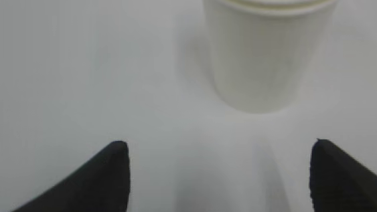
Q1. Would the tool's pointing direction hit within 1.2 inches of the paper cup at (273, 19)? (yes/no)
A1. no

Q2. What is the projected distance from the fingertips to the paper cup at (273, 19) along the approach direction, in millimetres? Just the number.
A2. 27

